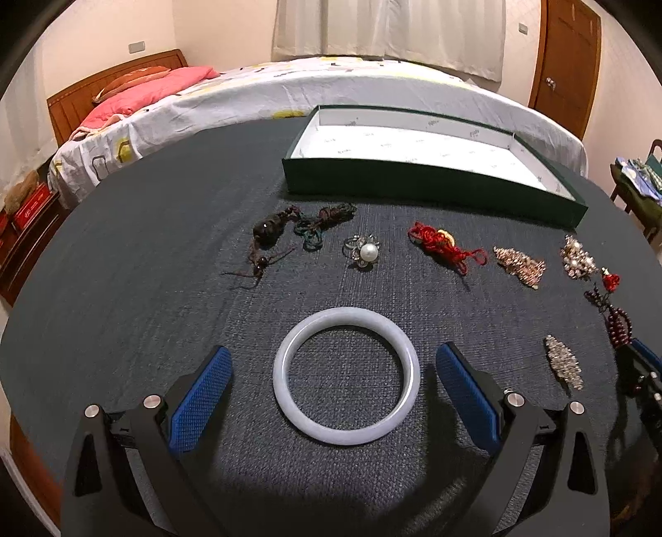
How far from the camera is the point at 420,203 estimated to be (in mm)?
204

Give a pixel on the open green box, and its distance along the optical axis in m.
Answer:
[435,186], 0.190 m

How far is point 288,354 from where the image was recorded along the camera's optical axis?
116 mm

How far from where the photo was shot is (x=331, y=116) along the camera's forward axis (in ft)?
1.071

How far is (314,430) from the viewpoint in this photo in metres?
0.092

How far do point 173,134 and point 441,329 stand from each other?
730 mm

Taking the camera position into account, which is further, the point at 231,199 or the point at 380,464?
the point at 231,199

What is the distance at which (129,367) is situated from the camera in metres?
0.112

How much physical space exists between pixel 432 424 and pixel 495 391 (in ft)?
0.141

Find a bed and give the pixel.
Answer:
(289, 86)

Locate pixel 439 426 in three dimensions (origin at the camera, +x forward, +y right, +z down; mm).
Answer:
(97, 50, 71)

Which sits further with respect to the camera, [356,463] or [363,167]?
[363,167]

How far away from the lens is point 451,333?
5.03 inches

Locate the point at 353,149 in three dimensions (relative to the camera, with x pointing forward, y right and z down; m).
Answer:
(0.273, 0.022, -0.150)

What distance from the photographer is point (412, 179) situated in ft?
0.617

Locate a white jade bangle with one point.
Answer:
[346,375]

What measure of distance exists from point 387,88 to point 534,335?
1.737 ft

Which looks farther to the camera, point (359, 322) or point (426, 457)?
point (359, 322)

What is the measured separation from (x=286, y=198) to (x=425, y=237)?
122 millimetres

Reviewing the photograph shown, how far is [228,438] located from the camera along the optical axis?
94 millimetres

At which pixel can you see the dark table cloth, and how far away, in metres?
(145, 256), 0.174 metres
